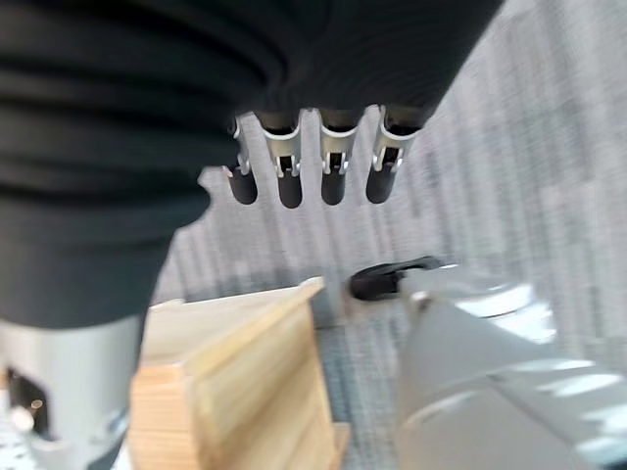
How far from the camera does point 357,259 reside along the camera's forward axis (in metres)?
0.624

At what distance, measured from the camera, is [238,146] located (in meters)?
0.068

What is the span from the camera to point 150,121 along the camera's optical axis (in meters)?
0.051

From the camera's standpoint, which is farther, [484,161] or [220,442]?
[484,161]

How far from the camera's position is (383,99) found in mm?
80

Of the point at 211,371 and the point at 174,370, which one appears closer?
the point at 174,370

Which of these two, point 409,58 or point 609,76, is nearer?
point 409,58

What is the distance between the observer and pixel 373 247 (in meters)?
0.613

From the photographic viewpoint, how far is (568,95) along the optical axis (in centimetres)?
51.4

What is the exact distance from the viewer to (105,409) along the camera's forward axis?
7.3 centimetres

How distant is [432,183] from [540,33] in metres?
0.292

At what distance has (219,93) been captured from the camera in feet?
0.184

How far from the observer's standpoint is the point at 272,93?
72mm

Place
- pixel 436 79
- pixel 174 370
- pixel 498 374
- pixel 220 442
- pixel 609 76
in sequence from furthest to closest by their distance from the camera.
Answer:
pixel 609 76
pixel 220 442
pixel 174 370
pixel 498 374
pixel 436 79

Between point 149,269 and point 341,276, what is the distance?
58.7cm

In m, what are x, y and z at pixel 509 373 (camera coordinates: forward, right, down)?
(0.176, 0.120, 0.070)

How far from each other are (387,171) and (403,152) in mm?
18

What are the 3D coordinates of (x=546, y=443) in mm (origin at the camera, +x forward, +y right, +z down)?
(124, 100, 78)

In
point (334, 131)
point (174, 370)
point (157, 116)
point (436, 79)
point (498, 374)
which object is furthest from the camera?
point (174, 370)

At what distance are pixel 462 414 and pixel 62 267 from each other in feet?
0.617

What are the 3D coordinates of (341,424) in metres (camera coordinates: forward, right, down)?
(0.674, 0.093, 0.379)

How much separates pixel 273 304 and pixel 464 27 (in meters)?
0.423

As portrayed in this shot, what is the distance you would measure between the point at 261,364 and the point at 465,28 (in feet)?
1.217
